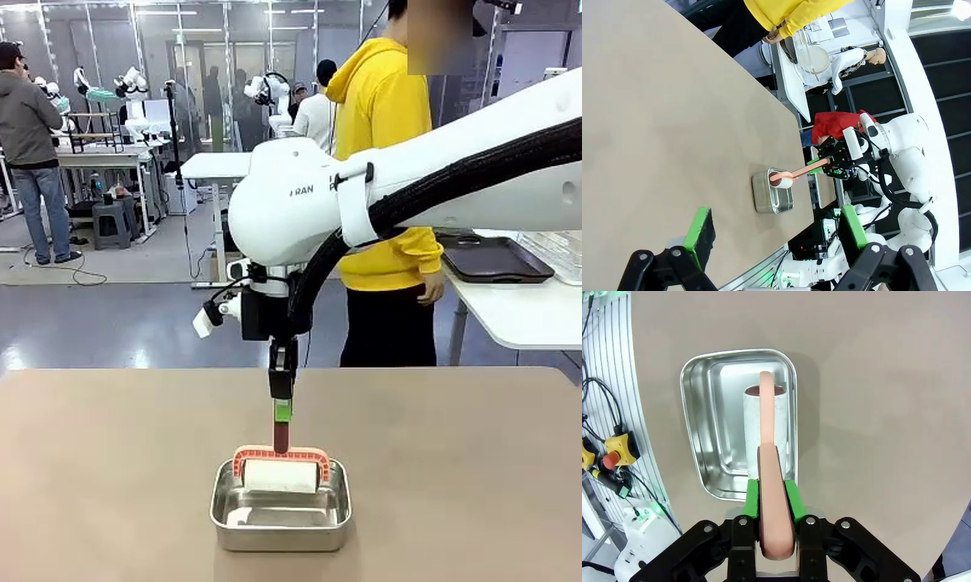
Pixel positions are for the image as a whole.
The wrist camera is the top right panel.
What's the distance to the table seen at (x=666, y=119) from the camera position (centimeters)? About 36.3 cm.
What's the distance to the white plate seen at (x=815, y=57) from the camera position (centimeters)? About 170.9 cm.
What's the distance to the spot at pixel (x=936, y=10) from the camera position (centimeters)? About 354.9 cm.
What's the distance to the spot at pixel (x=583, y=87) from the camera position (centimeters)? About 21.4 cm.
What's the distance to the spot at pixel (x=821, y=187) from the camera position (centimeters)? About 221.9 cm.
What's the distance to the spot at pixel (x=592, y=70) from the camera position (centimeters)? About 22.9 cm.
